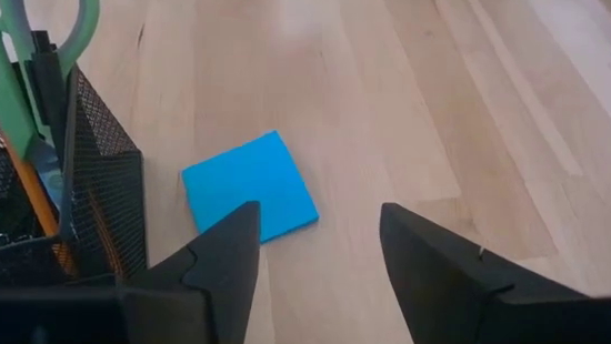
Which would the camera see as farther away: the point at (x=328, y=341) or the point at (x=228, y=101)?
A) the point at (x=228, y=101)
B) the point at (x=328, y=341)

A)

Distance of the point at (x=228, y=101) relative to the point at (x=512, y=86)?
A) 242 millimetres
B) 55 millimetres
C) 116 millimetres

A)

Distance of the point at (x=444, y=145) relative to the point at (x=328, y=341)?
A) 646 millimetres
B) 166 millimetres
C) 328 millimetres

B)

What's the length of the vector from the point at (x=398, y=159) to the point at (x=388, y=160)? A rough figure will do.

8 millimetres

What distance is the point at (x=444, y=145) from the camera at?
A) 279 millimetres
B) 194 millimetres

A)

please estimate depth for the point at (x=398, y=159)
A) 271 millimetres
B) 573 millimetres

A)

